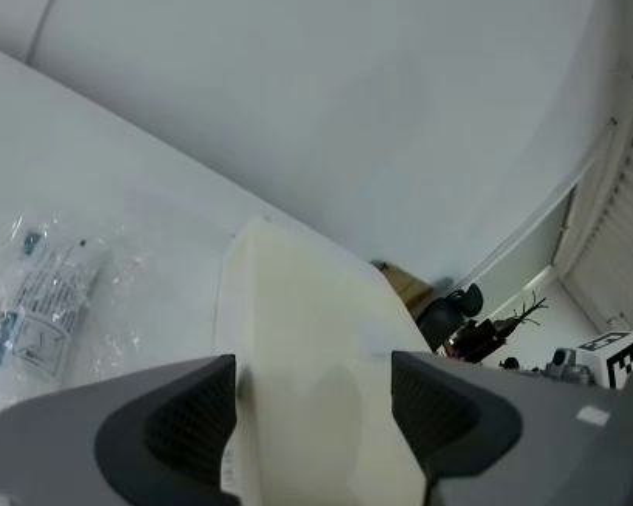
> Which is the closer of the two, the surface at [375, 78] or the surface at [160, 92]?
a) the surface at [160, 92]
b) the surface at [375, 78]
a
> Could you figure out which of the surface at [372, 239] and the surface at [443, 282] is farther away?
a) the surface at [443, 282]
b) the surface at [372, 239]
a
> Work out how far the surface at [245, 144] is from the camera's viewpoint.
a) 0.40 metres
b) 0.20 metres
a
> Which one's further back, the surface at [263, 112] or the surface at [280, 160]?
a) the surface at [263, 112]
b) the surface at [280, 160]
b
